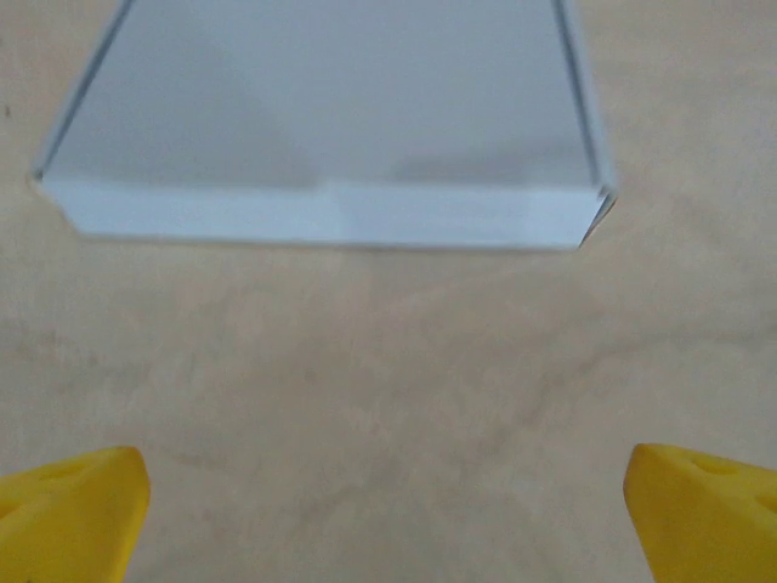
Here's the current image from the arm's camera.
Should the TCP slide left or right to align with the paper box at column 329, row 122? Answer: left
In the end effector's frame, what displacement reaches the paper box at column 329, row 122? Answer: 2.0 cm to the left, then 5.2 cm up, then 11.7 cm forward.
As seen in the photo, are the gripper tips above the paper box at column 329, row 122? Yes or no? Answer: No.
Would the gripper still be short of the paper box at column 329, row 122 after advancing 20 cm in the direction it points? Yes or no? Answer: No.
